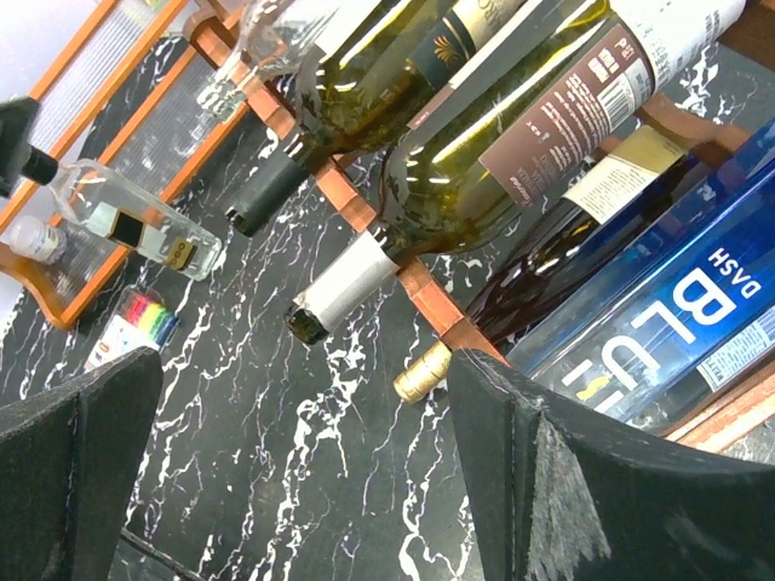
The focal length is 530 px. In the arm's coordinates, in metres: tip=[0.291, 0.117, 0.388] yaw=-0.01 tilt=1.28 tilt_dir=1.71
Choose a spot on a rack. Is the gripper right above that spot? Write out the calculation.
Rack: pixel (733, 420)
Where the gripper would land: (510, 452)
Offset right in the picture ≈ 0.121 m
Offset up in the picture ≈ -0.011 m (measured parallel to the ground, though from here the point appears above the landing spot)
Picture right, in the arm's axes = (cos(yaw), sin(yaw)) = (cos(-0.01), sin(-0.01)) = (1.000, -0.010)
Picture up, in the arm's axes = (-sin(yaw), cos(yaw)) = (0.010, 1.000)
Move = offset right · picture right + offset up · picture up = 0.121 · (1.000, -0.010) + (-0.011) · (0.010, 1.000) = (0.121, -0.012) m
Goal = tip + move = (0.291, 0.117) + (0.121, -0.012) = (0.412, 0.105) m
Length of the move = √(0.121² + (-0.012)²) = 0.122 m
Lined up (within 0.02 m)? 0.122 ≥ 0.02, so no
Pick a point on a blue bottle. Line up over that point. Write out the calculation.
Blue bottle: pixel (750, 233)
Where the gripper would land: (510, 452)
Offset right in the picture ≈ 0.160 m
Offset up in the picture ≈ 0.087 m
Picture right, in the arm's axes = (cos(yaw), sin(yaw)) = (cos(-0.01), sin(-0.01)) = (1.000, -0.010)
Picture up, in the arm's axes = (-sin(yaw), cos(yaw)) = (0.010, 1.000)
Move = offset right · picture right + offset up · picture up = 0.160 · (1.000, -0.010) + 0.087 · (0.010, 1.000) = (0.161, 0.085) m
Goal = tip + move = (0.291, 0.117) + (0.161, 0.085) = (0.452, 0.202) m
Length of the move = √(0.161² + 0.085²) = 0.182 m
Lined up before moving (within 0.02 m)? 0.182 ≥ 0.02, so no
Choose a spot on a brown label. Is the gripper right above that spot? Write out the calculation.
Brown label: pixel (604, 87)
Where the gripper would land: (510, 452)
Offset right in the picture ≈ 0.100 m
Offset up in the picture ≈ 0.125 m
Picture right, in the arm's axes = (cos(yaw), sin(yaw)) = (cos(-0.01), sin(-0.01)) = (1.000, -0.010)
Picture up, in the arm's axes = (-sin(yaw), cos(yaw)) = (0.010, 1.000)
Move = offset right · picture right + offset up · picture up = 0.100 · (1.000, -0.010) + 0.125 · (0.010, 1.000) = (0.101, 0.124) m
Goal = tip + move = (0.291, 0.117) + (0.101, 0.124) = (0.392, 0.241) m
Length of the move = √(0.101² + 0.124²) = 0.160 m
Lined up (within 0.02 m)? 0.160 ≥ 0.02, so no
